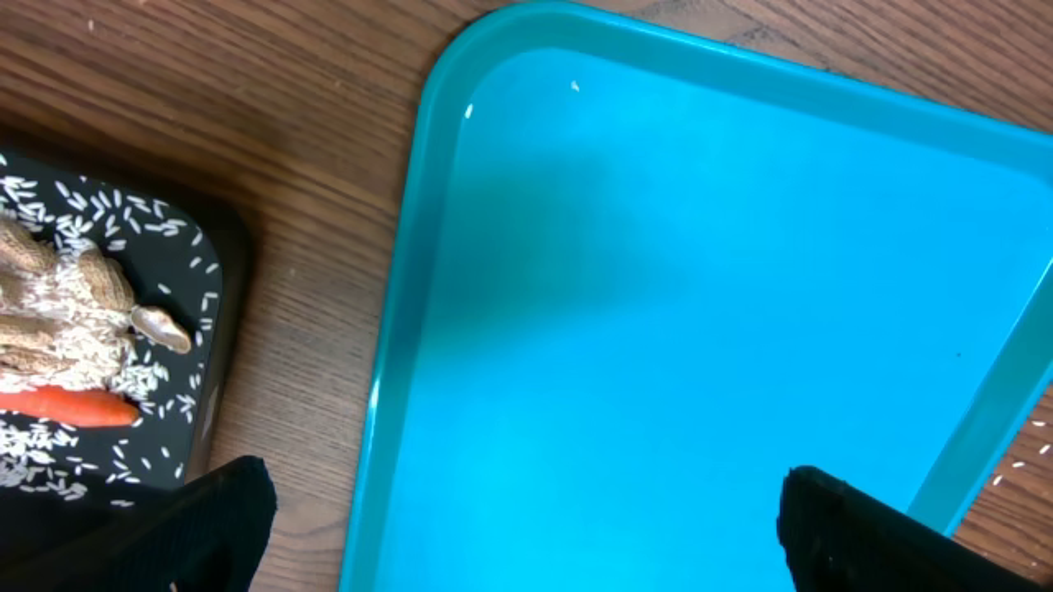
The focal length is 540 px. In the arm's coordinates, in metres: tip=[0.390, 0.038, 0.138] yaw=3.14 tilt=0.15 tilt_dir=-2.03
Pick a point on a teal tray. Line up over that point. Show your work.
Teal tray: at (721, 288)
Where the gripper would land: (504, 271)
Offset right in the image ~ 0.096 m
Offset up in the image ~ -0.009 m
Image right, in the arm's axes = (cos(yaw), sin(yaw)) = (cos(3.14), sin(3.14)) = (-1.000, 0.002)
Image up, in the arm's axes = (-sin(yaw), cos(yaw)) = (-0.002, -1.000)
Move = offset right * image right + offset up * image up = 0.096 * (-1.000, 0.002) + (-0.009) * (-0.002, -1.000) = (-0.096, 0.009) m
Goal = tip + move = (0.390, 0.038) + (-0.096, 0.009) = (0.294, 0.047) m
Length of the move = sqrt((-0.096)**2 + 0.009**2) = 0.096 m
Lined up before the move (within 0.02 m)? 0.096 >= 0.02, so no
